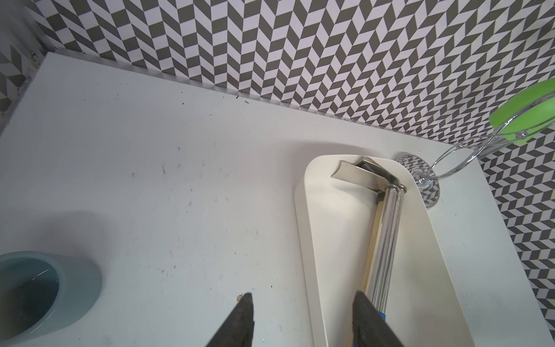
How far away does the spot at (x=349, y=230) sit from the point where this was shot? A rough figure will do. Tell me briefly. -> Around 41 centimeters.
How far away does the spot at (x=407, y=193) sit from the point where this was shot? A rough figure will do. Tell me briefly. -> Around 43 centimeters.
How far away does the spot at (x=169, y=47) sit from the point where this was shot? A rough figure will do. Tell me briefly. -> Around 38 centimeters.
